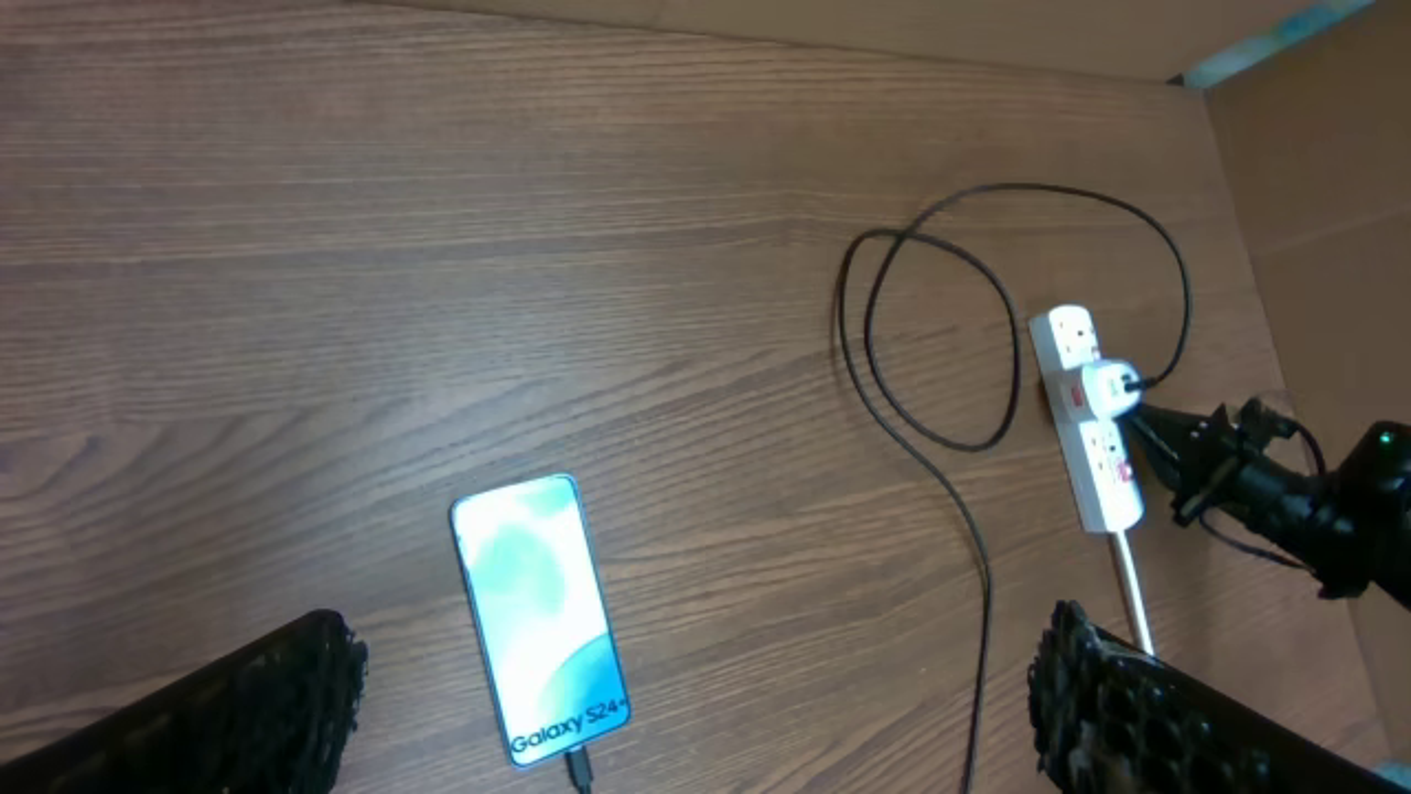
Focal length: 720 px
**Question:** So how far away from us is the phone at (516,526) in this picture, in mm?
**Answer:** Maybe 431 mm.

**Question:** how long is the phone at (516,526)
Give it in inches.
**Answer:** Best guess, 6.3 in.

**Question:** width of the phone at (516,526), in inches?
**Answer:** Maybe 2.9 in.

